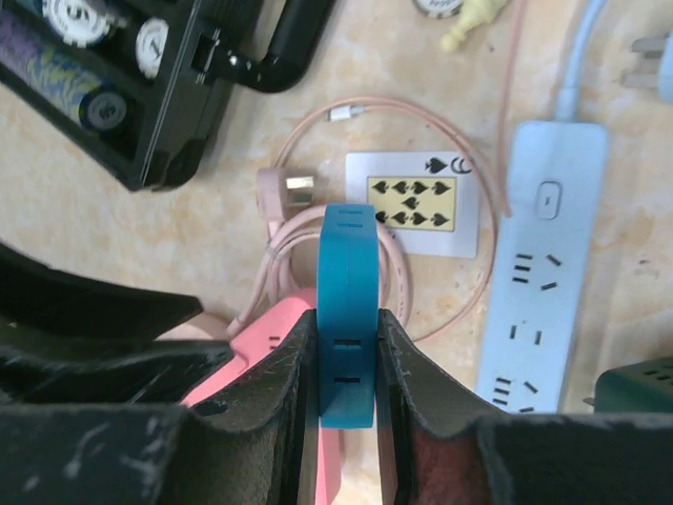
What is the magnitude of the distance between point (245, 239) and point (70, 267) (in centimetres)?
22.6

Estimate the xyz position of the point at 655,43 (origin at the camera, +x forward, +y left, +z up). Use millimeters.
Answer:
(200, -148, 97)

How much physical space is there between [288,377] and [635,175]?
21.8cm

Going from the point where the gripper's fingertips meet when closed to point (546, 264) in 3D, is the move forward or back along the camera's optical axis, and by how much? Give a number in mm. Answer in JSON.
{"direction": "forward", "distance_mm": 75}

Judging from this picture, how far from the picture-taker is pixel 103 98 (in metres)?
0.316

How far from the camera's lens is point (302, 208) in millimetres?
322

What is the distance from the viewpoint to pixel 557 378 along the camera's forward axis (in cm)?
22.8

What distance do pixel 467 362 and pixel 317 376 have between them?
21.1cm

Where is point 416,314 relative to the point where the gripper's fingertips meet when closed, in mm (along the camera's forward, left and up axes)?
(142, -47, -18)

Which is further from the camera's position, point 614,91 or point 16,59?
point 16,59

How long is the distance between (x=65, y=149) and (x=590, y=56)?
44.1cm

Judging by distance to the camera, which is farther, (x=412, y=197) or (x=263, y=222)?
(x=263, y=222)

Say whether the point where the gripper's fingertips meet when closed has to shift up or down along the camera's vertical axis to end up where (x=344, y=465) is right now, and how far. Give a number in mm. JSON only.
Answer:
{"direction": "down", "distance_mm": 137}

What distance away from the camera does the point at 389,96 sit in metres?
0.280

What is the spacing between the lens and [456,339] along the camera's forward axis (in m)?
0.280

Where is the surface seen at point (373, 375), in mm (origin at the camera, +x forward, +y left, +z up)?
(134, -11, -36)

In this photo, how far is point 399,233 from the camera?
0.289 metres

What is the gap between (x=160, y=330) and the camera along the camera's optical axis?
26.7cm

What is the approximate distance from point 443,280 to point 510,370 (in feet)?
0.220

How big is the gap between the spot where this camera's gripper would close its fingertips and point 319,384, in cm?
5.5

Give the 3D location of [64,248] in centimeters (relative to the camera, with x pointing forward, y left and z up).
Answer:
(46.5, 26.9, 0.4)

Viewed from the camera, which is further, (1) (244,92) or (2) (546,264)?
(1) (244,92)

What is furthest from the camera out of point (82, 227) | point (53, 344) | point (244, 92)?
point (82, 227)

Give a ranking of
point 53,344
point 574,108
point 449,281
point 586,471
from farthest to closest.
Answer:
point 449,281
point 574,108
point 53,344
point 586,471

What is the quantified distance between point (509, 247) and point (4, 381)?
8.75 inches

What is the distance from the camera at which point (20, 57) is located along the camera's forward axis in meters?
0.336

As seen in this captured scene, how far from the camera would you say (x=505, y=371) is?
0.792ft
